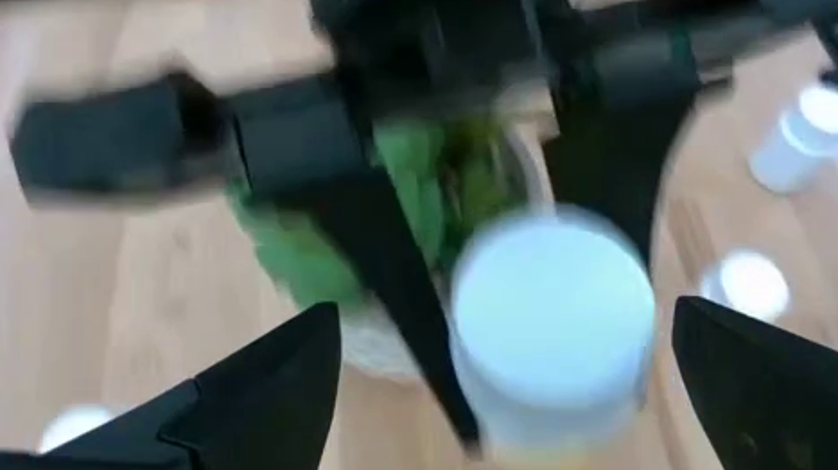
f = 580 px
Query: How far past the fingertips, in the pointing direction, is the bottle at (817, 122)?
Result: 27.4 cm
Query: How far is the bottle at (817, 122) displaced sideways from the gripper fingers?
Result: right: 22.6 cm
